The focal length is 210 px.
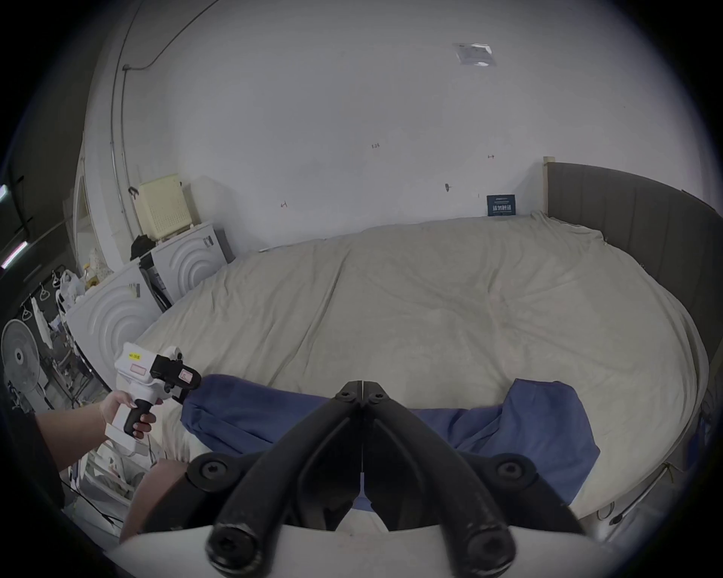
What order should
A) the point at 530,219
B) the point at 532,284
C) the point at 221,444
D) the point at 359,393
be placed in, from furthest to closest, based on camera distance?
the point at 530,219 > the point at 532,284 > the point at 221,444 > the point at 359,393

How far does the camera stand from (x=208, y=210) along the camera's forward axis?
138.8cm

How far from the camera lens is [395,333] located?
40.3cm

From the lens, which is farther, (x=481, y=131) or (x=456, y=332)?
(x=481, y=131)

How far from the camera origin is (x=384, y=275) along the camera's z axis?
61.5 cm

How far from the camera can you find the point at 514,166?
844 mm

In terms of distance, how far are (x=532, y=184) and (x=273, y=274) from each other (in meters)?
1.429

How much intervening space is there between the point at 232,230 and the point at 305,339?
56.94 inches

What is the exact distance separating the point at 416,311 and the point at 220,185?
64.50 inches

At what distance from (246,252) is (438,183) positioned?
4.656 ft

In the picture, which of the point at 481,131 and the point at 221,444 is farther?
the point at 481,131

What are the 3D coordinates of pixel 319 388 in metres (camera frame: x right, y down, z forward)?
(-0.069, 0.164, 0.327)

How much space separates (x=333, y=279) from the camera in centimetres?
66.1

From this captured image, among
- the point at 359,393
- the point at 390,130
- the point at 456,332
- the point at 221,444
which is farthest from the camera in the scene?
the point at 390,130

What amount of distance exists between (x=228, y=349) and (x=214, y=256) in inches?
46.83

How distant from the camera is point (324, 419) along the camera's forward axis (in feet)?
0.238

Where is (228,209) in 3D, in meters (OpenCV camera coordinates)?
(-1.003, -0.607, 1.344)

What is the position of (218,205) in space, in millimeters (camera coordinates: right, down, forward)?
(-1104, -653, 1342)

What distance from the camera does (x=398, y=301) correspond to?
1.606 ft

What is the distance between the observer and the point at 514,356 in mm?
280

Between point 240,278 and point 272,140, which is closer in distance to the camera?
point 240,278

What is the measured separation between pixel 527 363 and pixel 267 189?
59.53 inches

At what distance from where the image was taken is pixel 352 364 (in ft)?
1.188
